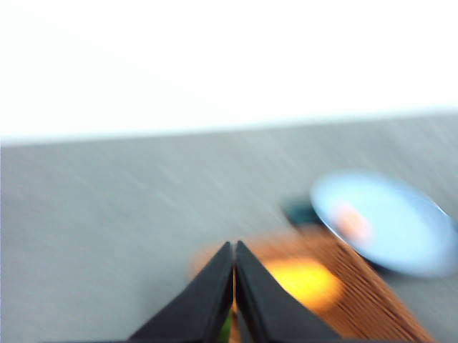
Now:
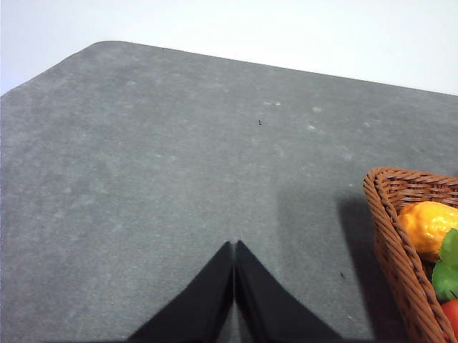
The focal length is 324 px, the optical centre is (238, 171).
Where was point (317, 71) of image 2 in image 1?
[171, 127]
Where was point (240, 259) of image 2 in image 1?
on the gripper
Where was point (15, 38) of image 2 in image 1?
out of view
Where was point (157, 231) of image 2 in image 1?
out of view
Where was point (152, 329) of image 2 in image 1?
on the gripper
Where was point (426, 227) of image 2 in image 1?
hidden
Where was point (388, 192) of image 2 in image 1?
hidden
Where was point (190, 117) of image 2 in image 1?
[48, 227]
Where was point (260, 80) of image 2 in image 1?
[116, 155]
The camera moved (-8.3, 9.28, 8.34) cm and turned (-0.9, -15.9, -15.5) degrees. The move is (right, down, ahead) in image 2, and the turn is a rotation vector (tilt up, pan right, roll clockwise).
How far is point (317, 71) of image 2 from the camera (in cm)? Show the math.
In image 1: (171, 127)
Lens distortion: small
Without the rotation = (171, 127) rotated by (0.9, 15.9, 15.5) degrees = (275, 118)
Shift in y = 118 - 71 = 47 px
Pixels from centre = 118 - 171 = -53 px
Depth = (focal length · move down - pixels from centre · move ahead) / shift = (324 · 9.28 - (-53) · 8.34) / 47 = (3006.72 - (-442.02)) / 47 = 3448.74 / 47 = 73.4 cm
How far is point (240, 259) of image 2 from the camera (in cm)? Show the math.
In image 1: it moves with the camera, so can't triangulate
Depth ≈ 11.0 cm
